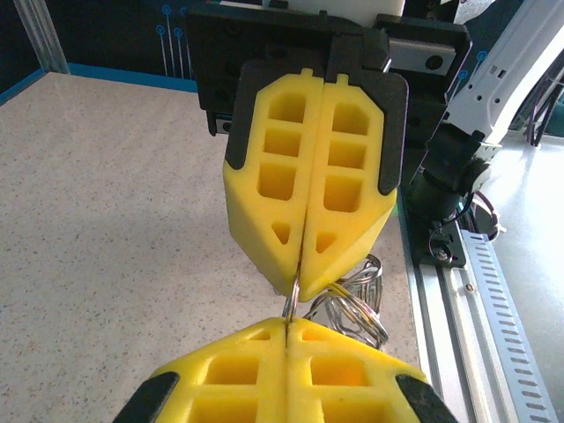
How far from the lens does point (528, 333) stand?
390 millimetres

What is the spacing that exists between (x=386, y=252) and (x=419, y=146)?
324 mm

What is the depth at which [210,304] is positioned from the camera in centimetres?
38.2

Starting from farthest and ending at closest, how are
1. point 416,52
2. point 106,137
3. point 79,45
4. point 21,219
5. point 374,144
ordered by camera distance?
point 79,45 > point 106,137 > point 21,219 > point 416,52 > point 374,144

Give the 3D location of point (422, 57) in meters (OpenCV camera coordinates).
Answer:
(0.052, -0.056, 0.125)

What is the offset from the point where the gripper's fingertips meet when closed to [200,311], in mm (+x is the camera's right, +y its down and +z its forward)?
(-90, 76, 282)

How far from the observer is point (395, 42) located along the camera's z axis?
0.123 m

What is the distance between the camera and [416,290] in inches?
16.44

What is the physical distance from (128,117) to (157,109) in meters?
0.055

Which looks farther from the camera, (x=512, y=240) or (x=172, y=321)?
(x=512, y=240)

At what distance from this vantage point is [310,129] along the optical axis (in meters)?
0.099

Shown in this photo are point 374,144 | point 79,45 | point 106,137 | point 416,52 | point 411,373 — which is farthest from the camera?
point 79,45

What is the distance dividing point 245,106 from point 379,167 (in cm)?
4.3

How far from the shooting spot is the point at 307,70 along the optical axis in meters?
0.105

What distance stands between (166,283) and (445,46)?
14.26 inches

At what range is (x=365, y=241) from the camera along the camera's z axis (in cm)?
9.7

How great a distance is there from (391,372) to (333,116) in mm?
69

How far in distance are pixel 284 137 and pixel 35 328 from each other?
379mm

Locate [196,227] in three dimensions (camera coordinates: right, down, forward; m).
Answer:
(-0.113, 0.022, 0.456)

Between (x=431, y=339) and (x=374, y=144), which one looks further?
(x=431, y=339)

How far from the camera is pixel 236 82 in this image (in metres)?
0.134

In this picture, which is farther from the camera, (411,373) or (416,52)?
(416,52)

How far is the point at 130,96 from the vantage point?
672 mm

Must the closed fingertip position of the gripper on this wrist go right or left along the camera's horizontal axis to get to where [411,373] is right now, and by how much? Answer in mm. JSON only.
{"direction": "right", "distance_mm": 23}

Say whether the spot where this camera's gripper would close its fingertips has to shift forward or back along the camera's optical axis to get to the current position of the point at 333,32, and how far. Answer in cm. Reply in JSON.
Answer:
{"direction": "forward", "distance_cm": 1.8}

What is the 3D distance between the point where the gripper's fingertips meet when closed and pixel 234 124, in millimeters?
62

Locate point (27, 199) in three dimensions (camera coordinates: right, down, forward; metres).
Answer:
(-0.348, -0.016, 0.464)
